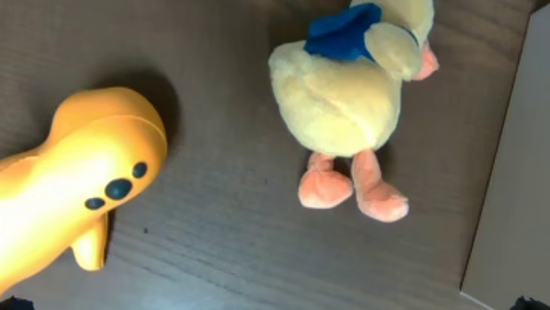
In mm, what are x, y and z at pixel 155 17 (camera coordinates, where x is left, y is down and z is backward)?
(76, -87, -314)

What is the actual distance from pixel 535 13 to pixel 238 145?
8.12 inches

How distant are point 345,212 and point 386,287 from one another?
5.3 cm

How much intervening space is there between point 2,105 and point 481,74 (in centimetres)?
30.5

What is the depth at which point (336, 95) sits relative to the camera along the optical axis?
0.830 feet

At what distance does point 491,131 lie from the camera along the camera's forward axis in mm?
319

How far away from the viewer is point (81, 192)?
247 millimetres

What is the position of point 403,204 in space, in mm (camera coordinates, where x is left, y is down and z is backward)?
(-68, 26, -267)

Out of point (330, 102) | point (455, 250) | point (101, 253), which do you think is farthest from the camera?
point (455, 250)

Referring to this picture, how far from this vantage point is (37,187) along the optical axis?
9.60 inches

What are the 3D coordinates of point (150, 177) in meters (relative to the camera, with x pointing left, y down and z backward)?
(0.066, 0.012, -0.262)

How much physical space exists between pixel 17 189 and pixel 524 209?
0.847ft

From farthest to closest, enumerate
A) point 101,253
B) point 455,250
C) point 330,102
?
point 455,250, point 101,253, point 330,102

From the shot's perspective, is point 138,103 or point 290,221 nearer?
point 138,103

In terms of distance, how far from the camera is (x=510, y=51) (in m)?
0.32

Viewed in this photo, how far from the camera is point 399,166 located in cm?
31.6

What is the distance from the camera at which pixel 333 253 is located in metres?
0.31

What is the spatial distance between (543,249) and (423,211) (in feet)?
0.29

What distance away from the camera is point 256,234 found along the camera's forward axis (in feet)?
1.02

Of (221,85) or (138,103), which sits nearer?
(138,103)

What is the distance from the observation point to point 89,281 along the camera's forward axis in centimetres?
30.5

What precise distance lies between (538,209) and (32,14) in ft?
1.03

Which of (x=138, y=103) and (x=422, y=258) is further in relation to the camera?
(x=422, y=258)
